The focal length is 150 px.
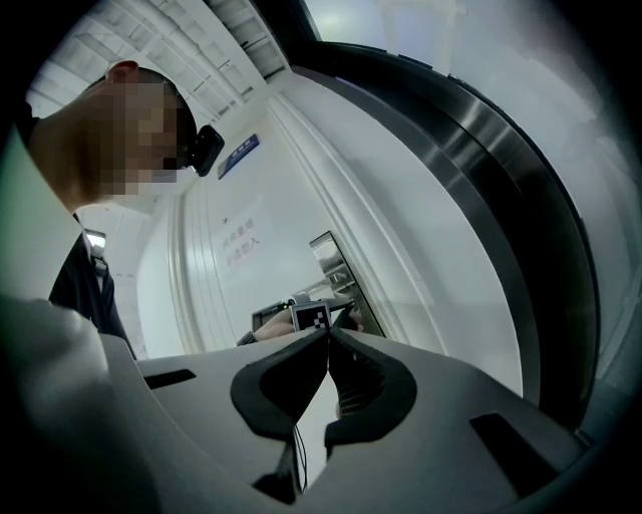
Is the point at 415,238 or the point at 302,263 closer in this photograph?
the point at 415,238

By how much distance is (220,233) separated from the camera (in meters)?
0.569

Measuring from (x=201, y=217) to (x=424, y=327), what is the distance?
3.230 ft

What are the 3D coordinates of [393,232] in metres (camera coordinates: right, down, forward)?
(0.151, -0.048, 0.304)

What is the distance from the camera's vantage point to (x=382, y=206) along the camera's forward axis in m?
0.340

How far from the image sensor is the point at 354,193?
0.350 meters

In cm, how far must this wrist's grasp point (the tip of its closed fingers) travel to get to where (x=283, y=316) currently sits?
12.5

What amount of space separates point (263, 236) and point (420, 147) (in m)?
0.544

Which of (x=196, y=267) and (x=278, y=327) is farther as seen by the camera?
(x=196, y=267)

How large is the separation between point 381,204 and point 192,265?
2.825ft

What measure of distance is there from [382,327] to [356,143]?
51.9 centimetres

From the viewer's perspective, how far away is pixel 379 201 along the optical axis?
0.345 m

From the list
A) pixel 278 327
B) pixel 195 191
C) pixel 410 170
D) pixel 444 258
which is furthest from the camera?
pixel 195 191

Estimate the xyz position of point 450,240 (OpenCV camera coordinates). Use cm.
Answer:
(28.8, -3.3, 28.1)

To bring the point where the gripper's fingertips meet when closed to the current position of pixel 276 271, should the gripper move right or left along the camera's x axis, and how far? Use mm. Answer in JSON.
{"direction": "left", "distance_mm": 135}

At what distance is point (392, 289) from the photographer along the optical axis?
301 millimetres

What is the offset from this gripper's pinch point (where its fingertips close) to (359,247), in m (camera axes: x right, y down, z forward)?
(0.092, -0.070, 0.239)

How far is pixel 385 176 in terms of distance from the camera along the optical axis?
1.152 ft

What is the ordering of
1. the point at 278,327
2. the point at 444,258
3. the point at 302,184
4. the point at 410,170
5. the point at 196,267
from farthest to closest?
1. the point at 196,267
2. the point at 302,184
3. the point at 410,170
4. the point at 444,258
5. the point at 278,327

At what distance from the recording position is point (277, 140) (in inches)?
21.71

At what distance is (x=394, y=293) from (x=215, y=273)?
2.124ft

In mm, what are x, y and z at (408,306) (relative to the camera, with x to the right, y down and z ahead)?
(178, 107, 280)

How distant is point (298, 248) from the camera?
0.439 m

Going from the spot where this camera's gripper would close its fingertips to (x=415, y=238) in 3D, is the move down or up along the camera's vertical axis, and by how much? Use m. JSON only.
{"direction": "up", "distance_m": 0.090}

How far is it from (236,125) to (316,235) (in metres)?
0.875

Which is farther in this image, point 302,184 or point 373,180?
point 302,184

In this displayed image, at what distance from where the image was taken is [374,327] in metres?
0.333
